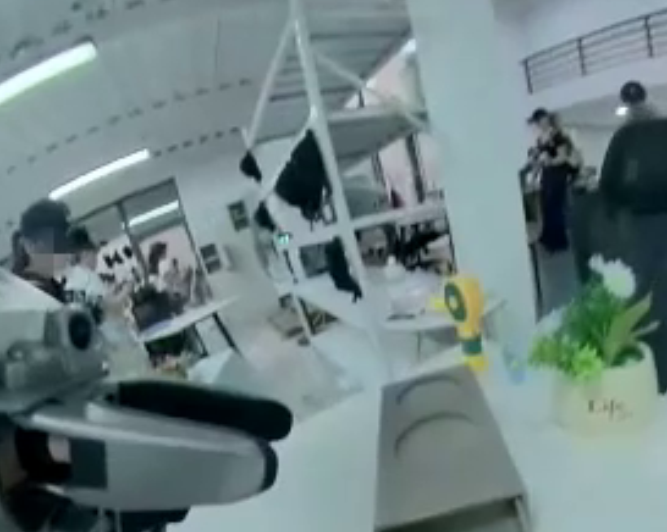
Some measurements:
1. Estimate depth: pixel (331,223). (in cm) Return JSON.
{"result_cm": 185}
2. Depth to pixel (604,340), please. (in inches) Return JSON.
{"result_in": 12}
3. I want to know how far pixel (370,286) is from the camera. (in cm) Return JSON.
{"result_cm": 159}
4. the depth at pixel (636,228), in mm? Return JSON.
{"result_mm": 582}
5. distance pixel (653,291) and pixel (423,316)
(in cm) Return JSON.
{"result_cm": 81}
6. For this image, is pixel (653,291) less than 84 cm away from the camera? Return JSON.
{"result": true}
